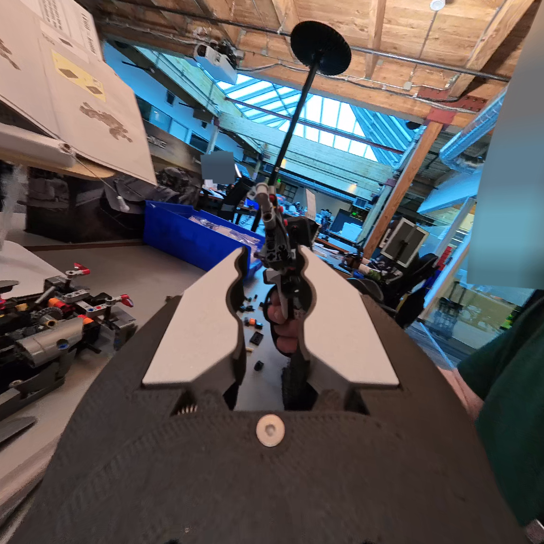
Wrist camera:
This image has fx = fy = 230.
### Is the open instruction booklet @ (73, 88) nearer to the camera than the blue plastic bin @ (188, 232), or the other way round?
Pretty sure it's the open instruction booklet.

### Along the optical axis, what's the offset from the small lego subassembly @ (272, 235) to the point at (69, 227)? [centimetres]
That's about 28.1 cm.

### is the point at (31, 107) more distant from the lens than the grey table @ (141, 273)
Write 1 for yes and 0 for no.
0

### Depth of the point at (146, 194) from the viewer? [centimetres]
54.0 cm, roughly.

